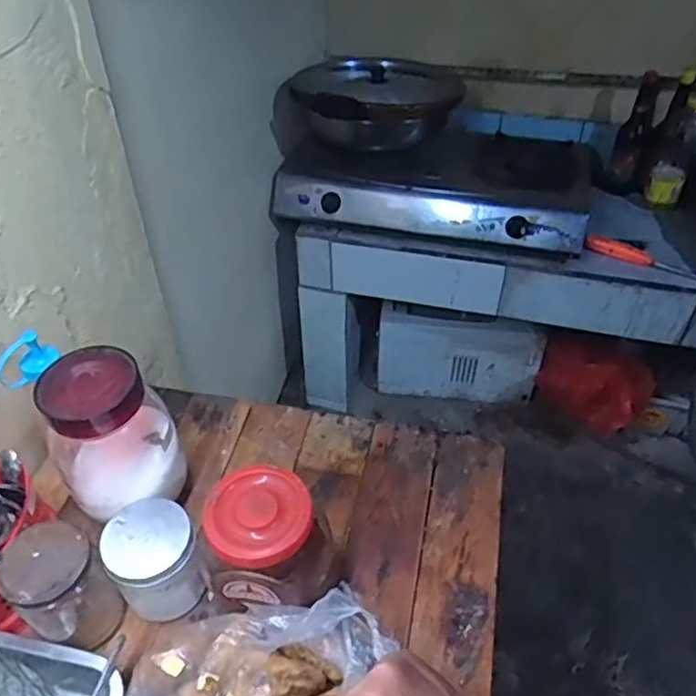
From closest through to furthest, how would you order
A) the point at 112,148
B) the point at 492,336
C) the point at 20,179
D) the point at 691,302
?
1. the point at 20,179
2. the point at 112,148
3. the point at 691,302
4. the point at 492,336

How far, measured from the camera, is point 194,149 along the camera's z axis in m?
1.40

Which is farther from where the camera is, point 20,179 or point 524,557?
point 524,557

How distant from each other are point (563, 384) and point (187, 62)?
1180 mm

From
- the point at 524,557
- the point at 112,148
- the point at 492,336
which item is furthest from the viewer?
the point at 492,336

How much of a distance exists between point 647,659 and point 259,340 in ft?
3.91

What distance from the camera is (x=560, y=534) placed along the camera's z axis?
5.175ft

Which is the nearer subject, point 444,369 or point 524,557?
point 524,557

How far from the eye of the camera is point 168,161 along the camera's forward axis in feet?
4.55

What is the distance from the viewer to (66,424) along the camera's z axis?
0.62 m

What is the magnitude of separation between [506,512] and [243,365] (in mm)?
801

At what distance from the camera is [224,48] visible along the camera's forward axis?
1336 mm

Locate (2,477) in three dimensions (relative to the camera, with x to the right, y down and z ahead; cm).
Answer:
(-37.2, 14.0, 67.7)

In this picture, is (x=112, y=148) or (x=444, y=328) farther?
(x=444, y=328)

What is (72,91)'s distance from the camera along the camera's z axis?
776 mm

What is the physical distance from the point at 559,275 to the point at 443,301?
0.27 metres

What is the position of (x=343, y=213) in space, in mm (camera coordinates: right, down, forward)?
(-10, -313, 1473)

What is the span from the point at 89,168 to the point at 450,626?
0.71 meters

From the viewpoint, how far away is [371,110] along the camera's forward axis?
50.73 inches

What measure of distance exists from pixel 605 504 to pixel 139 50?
1.52m

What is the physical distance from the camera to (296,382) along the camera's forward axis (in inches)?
71.29

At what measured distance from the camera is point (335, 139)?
1.41 metres

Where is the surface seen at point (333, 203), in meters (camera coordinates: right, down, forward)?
(-0.033, -0.335, 1.465)
